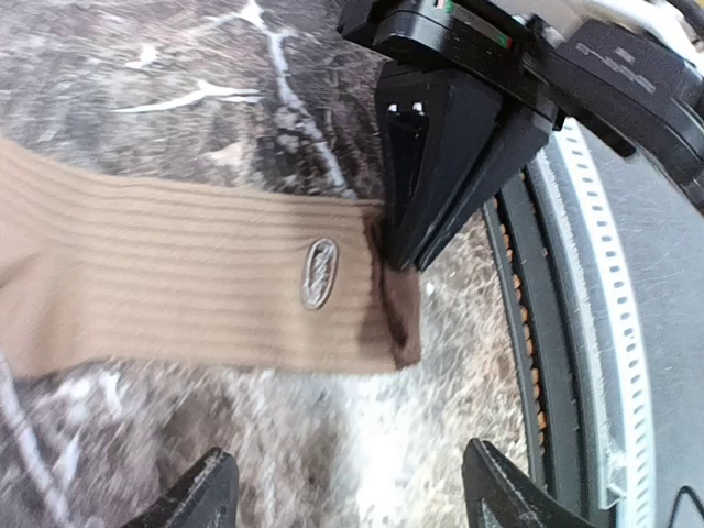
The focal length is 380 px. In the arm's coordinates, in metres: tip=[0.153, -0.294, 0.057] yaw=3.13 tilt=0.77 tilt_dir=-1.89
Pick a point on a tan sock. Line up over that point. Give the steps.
Tan sock: pixel (147, 268)
Spot straight below the gripper: (317, 440)
Gap right in the image ≈ -0.069 m
Gap up in the image ≈ 0.064 m
Image right, in the arm's axes = (cos(yaw), sin(yaw)) = (cos(3.13), sin(3.13)) = (-1.000, 0.012)
Image up, in the arm's axes = (-sin(yaw), cos(yaw)) = (-0.012, -1.000)
Move = gap right × image right + gap up × image up = -0.069 × (-1.000, 0.012) + 0.064 × (-0.012, -1.000) = (0.068, -0.065) m
New position = tip + move = (0.153, -0.294) + (0.068, -0.065) = (0.221, -0.359) m
Length of the move = √(0.068² + (-0.065)²) = 0.094 m
Already lined up (within 0.02 m)? 0.094 ≥ 0.02, so no
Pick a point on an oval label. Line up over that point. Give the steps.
Oval label: pixel (323, 253)
Spot straight below the gripper: (317, 440)
Gap right in the image ≈ 0.003 m
Gap up in the image ≈ 0.076 m
Image right, in the arm's axes = (cos(yaw), sin(yaw)) = (cos(3.13), sin(3.13)) = (-1.000, 0.012)
Image up, in the arm's axes = (-sin(yaw), cos(yaw)) = (-0.012, -1.000)
Move = gap right × image right + gap up × image up = 0.003 × (-1.000, 0.012) + 0.076 × (-0.012, -1.000) = (-0.004, -0.076) m
New position = tip + move = (0.153, -0.294) + (-0.004, -0.076) = (0.149, -0.370) m
Length of the move = √((-0.004)² + (-0.076)²) = 0.076 m
Already lined up (within 0.02 m)? 0.076 ≥ 0.02, so no
